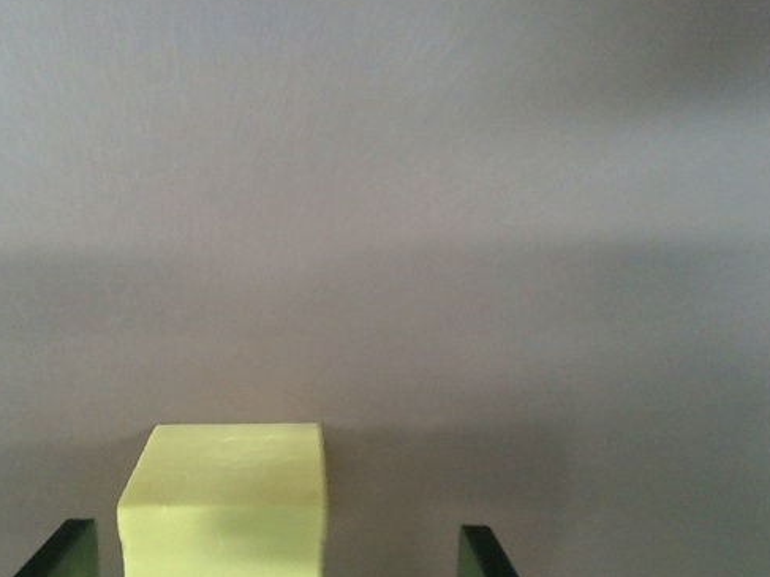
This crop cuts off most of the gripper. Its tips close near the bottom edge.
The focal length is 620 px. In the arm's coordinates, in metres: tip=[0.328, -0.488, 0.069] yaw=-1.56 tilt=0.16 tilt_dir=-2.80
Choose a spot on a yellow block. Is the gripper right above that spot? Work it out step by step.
Yellow block: pixel (223, 503)
Going straight down, the gripper lands at: (279, 516)
Error right in the picture ≈ -0.017 m
Error up in the picture ≈ 0.005 m
Picture right, in the arm's axes = (cos(yaw), sin(yaw)) = (cos(-1.56), sin(-1.56)) = (0.011, -1.000)
Picture up, in the arm's axes = (-sin(yaw), cos(yaw)) = (1.000, 0.011)
Move = error right · picture right + error up · picture up = -0.017 · (0.011, -1.000) + 0.005 · (1.000, 0.011) = (0.005, 0.017) m
Goal = tip + move = (0.328, -0.488) + (0.005, 0.017) = (0.333, -0.471) m
Distance to move = √(0.005² + 0.017²) = 0.018 m
Lined up (within 0.02 m)? 0.018 < 0.02, so yes
